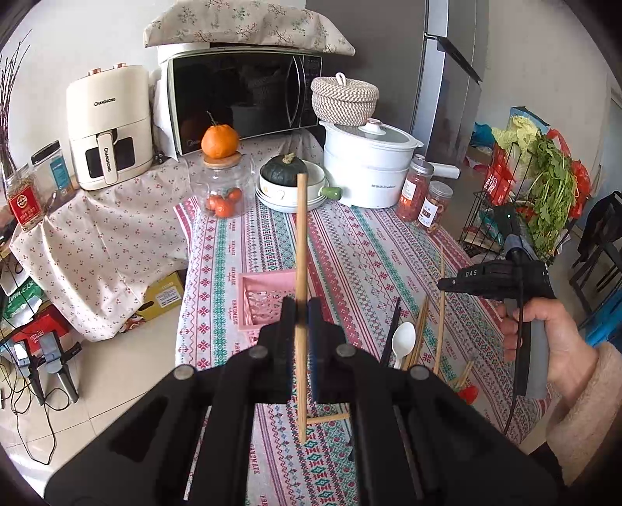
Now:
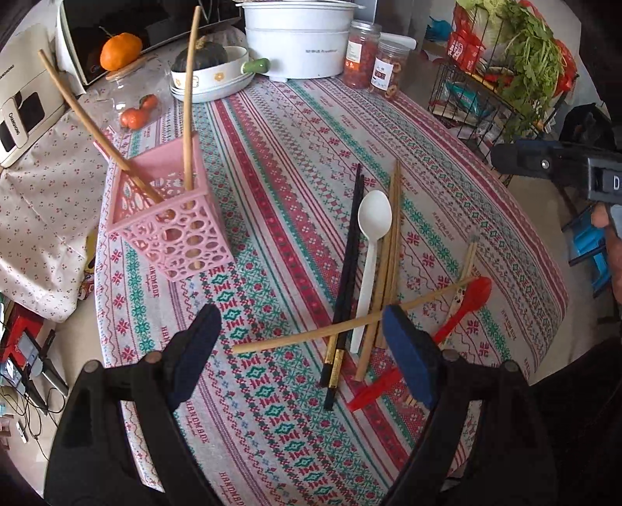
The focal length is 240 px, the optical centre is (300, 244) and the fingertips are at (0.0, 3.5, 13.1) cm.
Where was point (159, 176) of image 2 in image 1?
[264, 290]
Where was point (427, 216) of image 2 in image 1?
[440, 341]
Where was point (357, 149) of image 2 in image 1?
[399, 284]
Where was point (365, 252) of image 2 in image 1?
[392, 364]
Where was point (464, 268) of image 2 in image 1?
[460, 379]
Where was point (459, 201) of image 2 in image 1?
[467, 329]
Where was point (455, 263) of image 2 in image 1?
[454, 375]
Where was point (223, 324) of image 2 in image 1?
[290, 399]
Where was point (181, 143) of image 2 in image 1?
[292, 275]
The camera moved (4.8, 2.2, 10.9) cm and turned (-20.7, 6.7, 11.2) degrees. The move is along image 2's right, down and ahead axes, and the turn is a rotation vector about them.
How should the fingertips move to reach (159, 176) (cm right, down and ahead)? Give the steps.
In image 1: (264, 290)
Lens distortion: too large to triangulate
Depth by eye: about 17.6 cm
Right of the camera: about -12.2 cm
Down from the camera: about -6.0 cm
Offset = (right, down, depth) - fingertips = (-12.2, -6.0, 17.6) - (0.0, 3.5, 13.1) = (-12.2, -9.5, 4.5) cm
Between the fingers? no
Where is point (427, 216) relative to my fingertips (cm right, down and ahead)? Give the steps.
In image 1: (440, 341)
Lens distortion: too large to triangulate
Depth by eye: about 24.7 cm
Right of the camera: about 14.6 cm
Down from the camera: about -3.3 cm
Offset = (right, down, depth) - fingertips = (14.6, -3.3, 24.7) - (0.0, 3.5, 13.1) = (14.6, -6.8, 11.6) cm
Between the fingers? no
